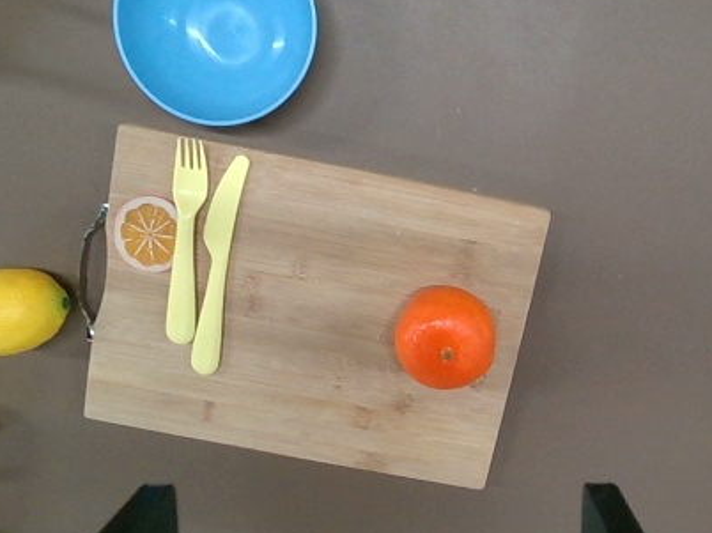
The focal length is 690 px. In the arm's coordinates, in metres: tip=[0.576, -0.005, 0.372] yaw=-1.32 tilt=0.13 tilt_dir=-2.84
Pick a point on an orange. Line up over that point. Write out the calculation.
Orange: pixel (445, 337)
Where the gripper would land: (408, 216)
Error right in the image ~ 0.025 m
Error up in the image ~ -0.077 m
Image right, in the arm's axes = (cos(yaw), sin(yaw)) = (cos(-1.32), sin(-1.32)) = (0.248, -0.969)
Image up, in the arm's axes = (-sin(yaw), cos(yaw)) = (0.969, 0.248)
Move = error right * image right + error up * image up = 0.025 * (0.248, -0.969) + (-0.077) * (0.969, 0.248) = (-0.068, -0.043) m
Target = tip + move = (0.576, -0.005) + (-0.068, -0.043) = (0.508, -0.048) m
Distance to move = sqrt((-0.068)**2 + (-0.043)**2) = 0.080 m
Lined up before moving (within 0.02 m)? 0.080 >= 0.02, so no
